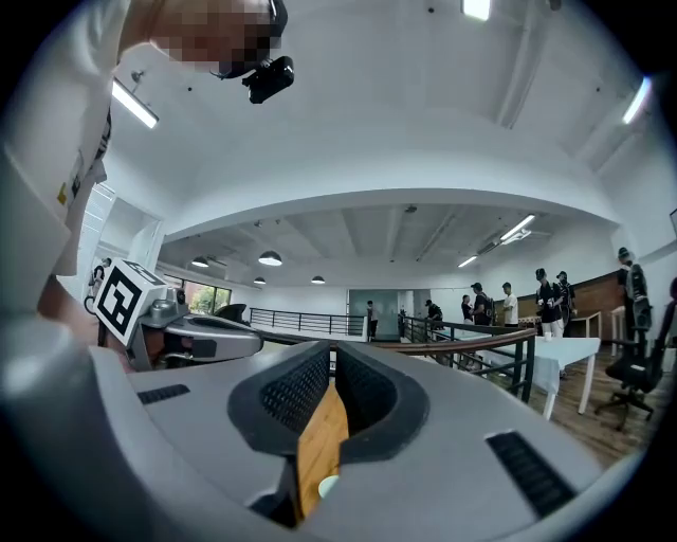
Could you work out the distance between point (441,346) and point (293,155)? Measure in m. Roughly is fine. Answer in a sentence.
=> The straight-line distance between point (441,346) and point (293,155) is 2.4 meters.
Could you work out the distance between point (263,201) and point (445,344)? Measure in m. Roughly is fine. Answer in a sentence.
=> The straight-line distance between point (263,201) and point (445,344) is 2.1 meters.
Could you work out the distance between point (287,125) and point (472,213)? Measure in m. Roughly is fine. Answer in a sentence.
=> The straight-line distance between point (287,125) and point (472,213) is 4.4 meters.
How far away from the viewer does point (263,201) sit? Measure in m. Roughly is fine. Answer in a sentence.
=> The camera sees point (263,201) at a depth of 1.6 meters.
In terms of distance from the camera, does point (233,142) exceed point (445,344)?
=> Yes.
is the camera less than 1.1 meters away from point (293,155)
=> No.
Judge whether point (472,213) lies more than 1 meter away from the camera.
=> Yes.
